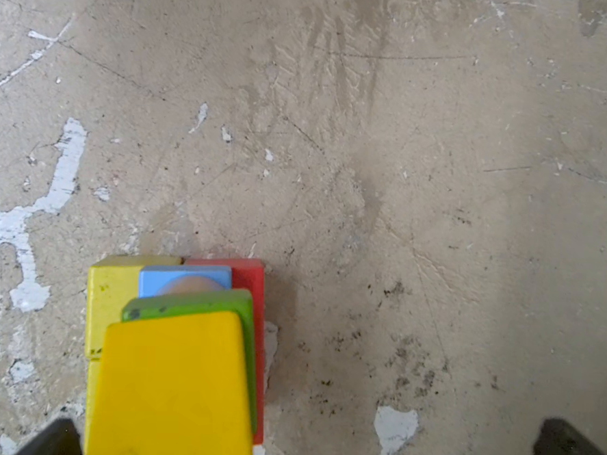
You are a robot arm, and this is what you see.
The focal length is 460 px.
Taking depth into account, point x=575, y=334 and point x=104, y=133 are 23.6cm apart.
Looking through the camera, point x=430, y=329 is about 21.7cm away.
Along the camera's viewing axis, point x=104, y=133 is 18.6cm out.
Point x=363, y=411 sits 21.3cm from the camera.
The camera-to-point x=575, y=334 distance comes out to 23.3cm.
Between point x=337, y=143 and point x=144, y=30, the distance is 9.3cm.
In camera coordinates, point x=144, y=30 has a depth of 18.7cm.
